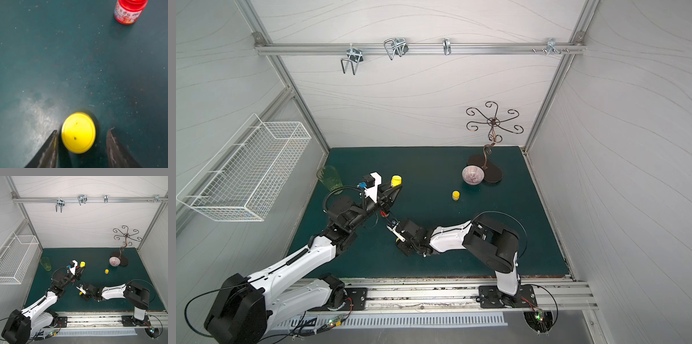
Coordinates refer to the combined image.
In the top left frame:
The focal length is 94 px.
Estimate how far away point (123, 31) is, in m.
0.13
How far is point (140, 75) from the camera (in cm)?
11.4
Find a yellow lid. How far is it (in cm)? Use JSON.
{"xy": [78, 133], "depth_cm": 9.1}
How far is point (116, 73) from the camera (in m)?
0.12
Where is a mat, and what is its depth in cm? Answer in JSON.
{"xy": [30, 58], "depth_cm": 12.3}
